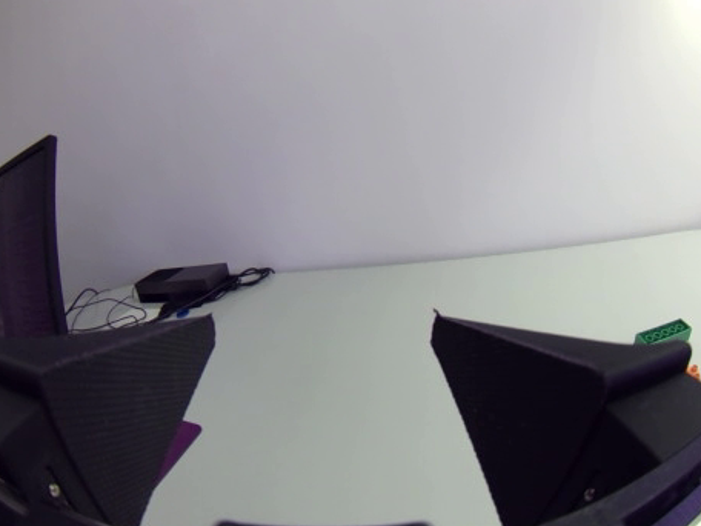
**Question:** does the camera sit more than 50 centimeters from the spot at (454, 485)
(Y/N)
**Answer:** N

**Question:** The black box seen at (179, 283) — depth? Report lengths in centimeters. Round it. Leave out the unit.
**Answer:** 76

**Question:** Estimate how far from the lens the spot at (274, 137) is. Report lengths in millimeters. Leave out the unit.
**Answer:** 767

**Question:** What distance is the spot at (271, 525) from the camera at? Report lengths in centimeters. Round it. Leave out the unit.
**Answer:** 24

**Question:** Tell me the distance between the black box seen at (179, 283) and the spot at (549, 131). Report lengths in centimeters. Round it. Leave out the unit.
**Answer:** 92

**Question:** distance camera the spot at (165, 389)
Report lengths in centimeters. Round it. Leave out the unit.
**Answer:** 7

